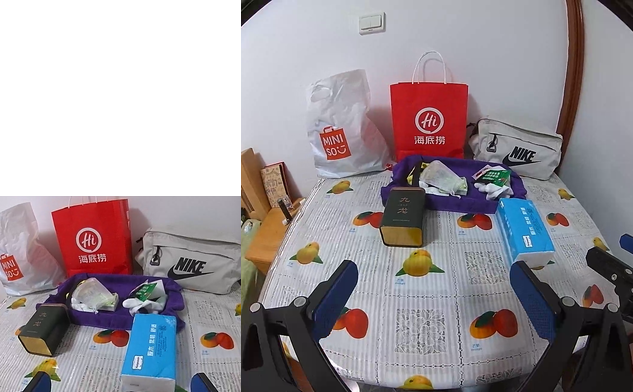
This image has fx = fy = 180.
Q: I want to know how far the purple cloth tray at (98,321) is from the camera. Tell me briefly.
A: I'd say 0.437 meters.
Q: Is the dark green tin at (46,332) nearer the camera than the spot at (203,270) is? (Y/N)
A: Y
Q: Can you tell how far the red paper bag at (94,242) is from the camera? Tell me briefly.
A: Depth: 0.570 meters.
